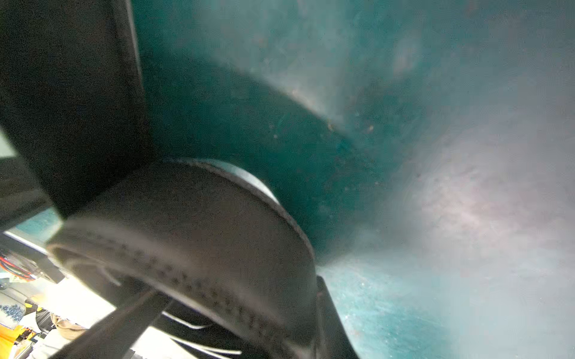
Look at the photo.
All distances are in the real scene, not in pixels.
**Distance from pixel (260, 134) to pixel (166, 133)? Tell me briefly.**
~4.3 cm

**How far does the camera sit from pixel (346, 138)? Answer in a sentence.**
The camera is 6.4 cm from pixel (346, 138).

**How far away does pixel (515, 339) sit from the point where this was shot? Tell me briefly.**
Roughly 9.2 cm.

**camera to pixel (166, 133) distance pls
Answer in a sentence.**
The camera is 8.4 cm from pixel (166, 133).

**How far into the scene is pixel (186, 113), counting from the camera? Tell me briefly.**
7.6 cm from the camera.

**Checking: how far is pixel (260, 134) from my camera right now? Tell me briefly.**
About 7.2 cm.

